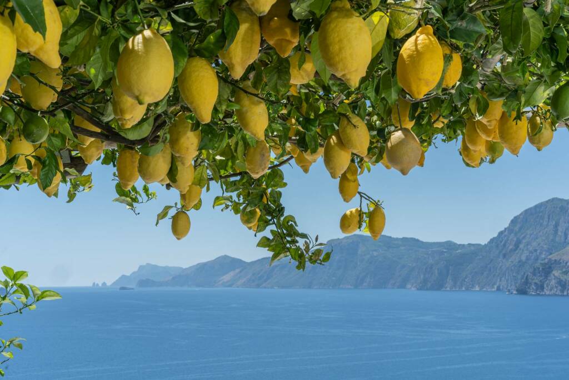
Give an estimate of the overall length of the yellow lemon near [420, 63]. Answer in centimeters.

approx. 10.7 centimeters

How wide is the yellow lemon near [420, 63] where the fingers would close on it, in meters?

approx. 0.067 meters

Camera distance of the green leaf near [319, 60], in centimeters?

approx. 115.4 centimeters

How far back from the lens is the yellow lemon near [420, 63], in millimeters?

approx. 1115 millimeters

